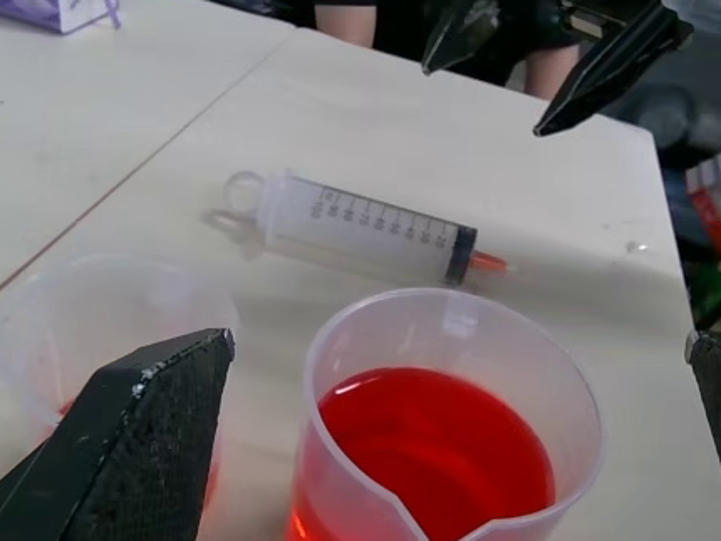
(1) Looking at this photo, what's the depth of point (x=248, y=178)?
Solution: Maybe 46.1 cm.
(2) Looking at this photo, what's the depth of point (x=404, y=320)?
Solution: Maybe 24.1 cm.
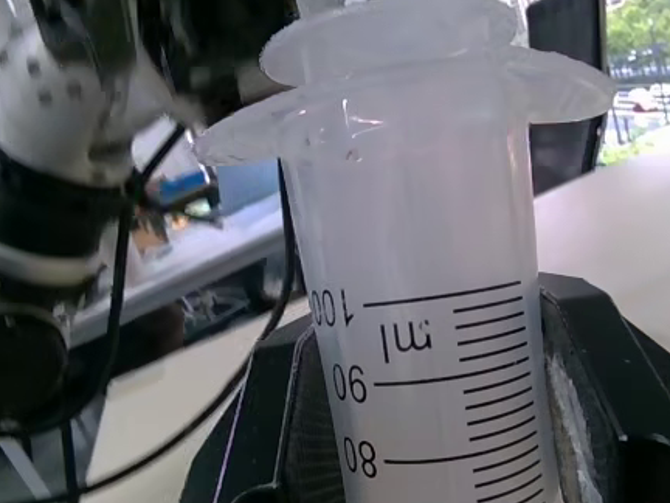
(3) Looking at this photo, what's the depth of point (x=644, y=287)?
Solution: Maybe 40.5 cm.
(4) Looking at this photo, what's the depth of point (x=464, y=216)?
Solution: Maybe 7.5 cm.
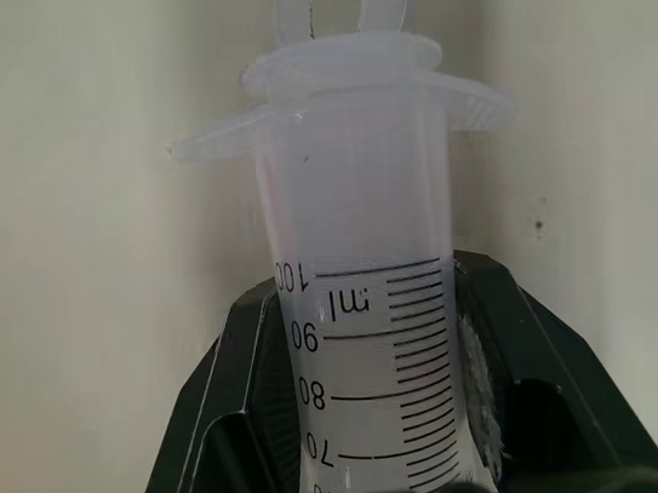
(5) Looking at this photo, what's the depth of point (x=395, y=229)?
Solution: Maybe 7.7 cm.
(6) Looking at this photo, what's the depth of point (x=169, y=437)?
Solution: Maybe 6.1 cm.
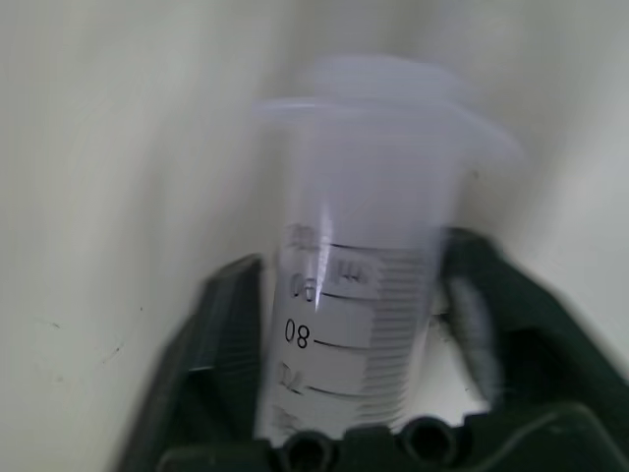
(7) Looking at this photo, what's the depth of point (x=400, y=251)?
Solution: Maybe 7.9 cm.
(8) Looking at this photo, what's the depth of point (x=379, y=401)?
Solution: Maybe 8.1 cm.
